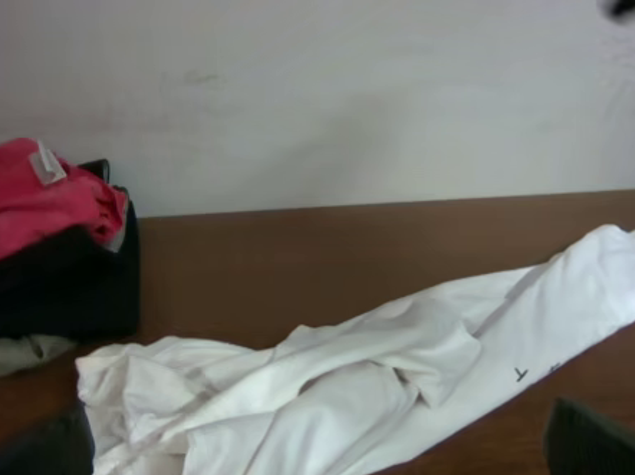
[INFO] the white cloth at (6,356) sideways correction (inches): left 9.1
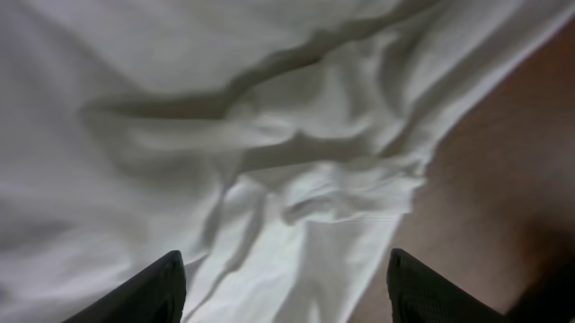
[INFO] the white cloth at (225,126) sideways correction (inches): left 1.0
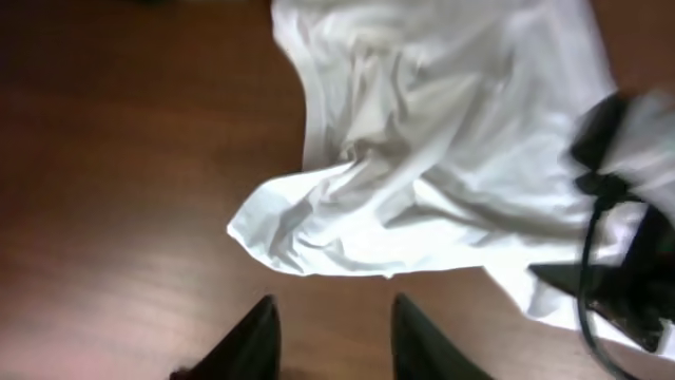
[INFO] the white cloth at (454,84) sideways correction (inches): right 4.5
